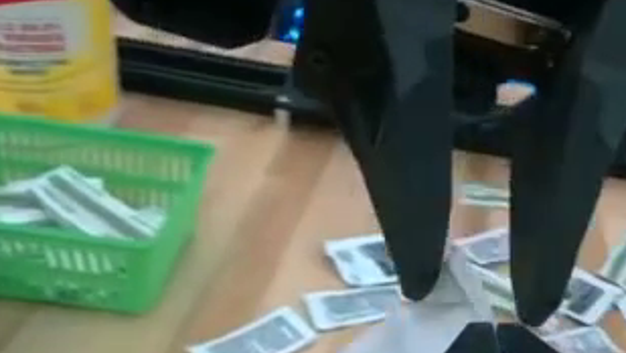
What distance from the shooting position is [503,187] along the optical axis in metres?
0.527

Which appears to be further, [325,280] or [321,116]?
[321,116]

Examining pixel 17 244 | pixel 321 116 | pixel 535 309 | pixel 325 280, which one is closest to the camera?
pixel 535 309

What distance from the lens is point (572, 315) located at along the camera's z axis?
38.7cm

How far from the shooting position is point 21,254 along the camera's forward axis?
359 mm

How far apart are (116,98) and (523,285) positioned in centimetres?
49.2

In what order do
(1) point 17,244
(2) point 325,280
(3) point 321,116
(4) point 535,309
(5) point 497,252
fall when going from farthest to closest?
1. (3) point 321,116
2. (5) point 497,252
3. (2) point 325,280
4. (1) point 17,244
5. (4) point 535,309

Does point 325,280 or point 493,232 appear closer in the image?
point 325,280

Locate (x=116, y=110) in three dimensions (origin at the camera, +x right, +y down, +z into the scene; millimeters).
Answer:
(-154, -51, 576)

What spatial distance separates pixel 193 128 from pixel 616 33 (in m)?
0.475

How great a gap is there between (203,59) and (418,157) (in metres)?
0.577

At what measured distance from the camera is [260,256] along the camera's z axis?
1.416ft

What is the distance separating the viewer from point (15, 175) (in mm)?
466

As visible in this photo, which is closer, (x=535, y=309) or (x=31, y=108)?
(x=535, y=309)

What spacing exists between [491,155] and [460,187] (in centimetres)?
7.4

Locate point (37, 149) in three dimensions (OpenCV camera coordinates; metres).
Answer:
(-0.173, -0.016, 0.464)

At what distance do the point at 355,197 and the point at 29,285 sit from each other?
0.739 ft

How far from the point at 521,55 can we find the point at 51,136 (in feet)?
1.223

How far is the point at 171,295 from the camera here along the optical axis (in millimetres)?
396

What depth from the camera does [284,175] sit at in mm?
524

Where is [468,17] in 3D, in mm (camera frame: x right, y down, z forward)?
(36, -37, 151)

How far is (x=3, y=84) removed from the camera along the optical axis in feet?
1.666

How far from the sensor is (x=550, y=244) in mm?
122
